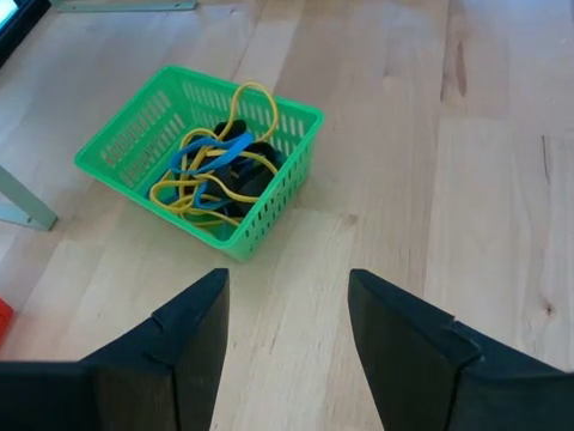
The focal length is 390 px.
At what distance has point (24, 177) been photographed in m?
0.361

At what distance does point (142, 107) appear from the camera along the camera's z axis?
305 mm

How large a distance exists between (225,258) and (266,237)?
33 mm

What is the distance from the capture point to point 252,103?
0.927ft

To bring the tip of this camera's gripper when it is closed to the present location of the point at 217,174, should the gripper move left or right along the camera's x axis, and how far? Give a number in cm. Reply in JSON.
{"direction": "left", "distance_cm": 4.9}

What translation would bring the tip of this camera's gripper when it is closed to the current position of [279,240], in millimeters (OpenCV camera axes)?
(-6, -2, 171)

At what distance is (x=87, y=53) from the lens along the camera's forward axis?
0.455m

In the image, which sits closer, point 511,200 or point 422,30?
point 511,200

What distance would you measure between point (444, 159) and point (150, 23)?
384 millimetres

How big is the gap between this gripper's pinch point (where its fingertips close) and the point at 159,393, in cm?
6.2

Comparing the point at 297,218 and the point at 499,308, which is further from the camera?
the point at 297,218

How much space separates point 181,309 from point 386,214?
223mm

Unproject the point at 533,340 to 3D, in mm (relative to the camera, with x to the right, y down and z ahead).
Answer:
(136, 69, 225)

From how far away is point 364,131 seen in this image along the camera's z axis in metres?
0.321

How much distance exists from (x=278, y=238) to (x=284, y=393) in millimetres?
103

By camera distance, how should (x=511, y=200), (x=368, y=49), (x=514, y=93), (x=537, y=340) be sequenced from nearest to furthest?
(x=537, y=340) < (x=511, y=200) < (x=514, y=93) < (x=368, y=49)

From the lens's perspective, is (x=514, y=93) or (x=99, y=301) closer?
(x=99, y=301)

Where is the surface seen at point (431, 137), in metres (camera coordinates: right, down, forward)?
(0.109, -0.060, 0.307)

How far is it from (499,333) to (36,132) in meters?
0.451

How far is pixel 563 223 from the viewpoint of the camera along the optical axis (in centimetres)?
25.7

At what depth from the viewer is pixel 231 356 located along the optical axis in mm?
243

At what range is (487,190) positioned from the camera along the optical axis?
0.276m

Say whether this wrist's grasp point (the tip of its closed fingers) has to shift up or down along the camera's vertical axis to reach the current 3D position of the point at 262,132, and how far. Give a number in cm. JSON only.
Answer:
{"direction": "up", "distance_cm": 8.3}

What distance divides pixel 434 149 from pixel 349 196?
0.074 meters

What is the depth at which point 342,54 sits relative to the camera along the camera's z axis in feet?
1.222

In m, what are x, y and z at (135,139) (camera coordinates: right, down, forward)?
(-0.124, -0.062, 0.307)

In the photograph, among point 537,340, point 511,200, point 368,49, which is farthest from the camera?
point 368,49
